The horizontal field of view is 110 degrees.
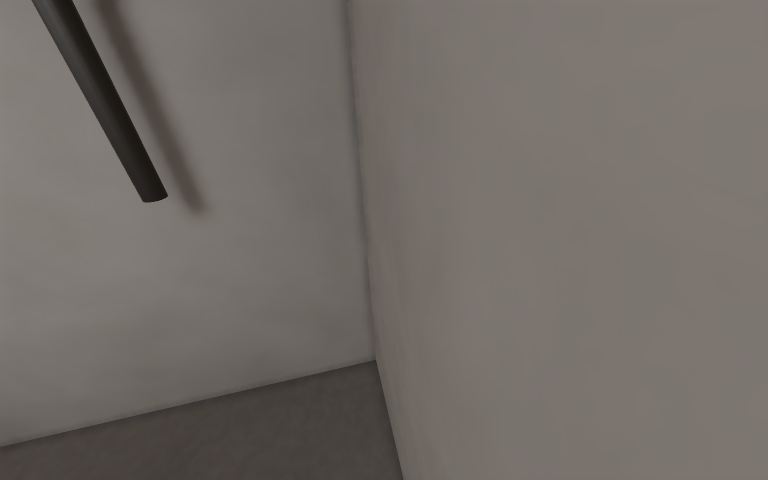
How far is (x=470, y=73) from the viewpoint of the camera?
0.180m

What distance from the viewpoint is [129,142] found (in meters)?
0.551

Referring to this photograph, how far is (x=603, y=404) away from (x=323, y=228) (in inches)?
32.50

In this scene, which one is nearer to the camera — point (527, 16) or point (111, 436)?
point (527, 16)

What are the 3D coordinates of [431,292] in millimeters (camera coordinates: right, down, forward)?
(58, 64, 329)

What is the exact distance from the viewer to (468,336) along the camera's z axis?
0.804ft

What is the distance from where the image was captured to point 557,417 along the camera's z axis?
149 millimetres

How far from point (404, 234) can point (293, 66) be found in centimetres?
52.8

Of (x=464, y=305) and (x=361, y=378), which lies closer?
(x=464, y=305)

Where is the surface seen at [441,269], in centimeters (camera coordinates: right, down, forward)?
(6.1, 3.1, 28.6)

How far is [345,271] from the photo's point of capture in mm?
992

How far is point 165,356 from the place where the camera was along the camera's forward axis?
100.4 cm

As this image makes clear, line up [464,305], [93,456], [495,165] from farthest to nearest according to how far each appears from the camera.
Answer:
[93,456], [464,305], [495,165]

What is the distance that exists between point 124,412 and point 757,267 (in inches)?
67.06

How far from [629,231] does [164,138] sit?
876mm

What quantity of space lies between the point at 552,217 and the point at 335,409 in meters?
1.253

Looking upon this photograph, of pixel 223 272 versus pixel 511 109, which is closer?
pixel 511 109

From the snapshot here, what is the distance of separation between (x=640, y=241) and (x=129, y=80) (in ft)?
2.914

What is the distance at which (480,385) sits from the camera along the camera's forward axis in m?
0.236

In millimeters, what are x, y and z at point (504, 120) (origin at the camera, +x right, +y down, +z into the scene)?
(69, -69, 155)

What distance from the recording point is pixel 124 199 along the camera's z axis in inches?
27.86

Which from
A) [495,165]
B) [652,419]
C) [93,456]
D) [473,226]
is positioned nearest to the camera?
[652,419]

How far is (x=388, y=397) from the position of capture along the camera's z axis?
39.54 inches
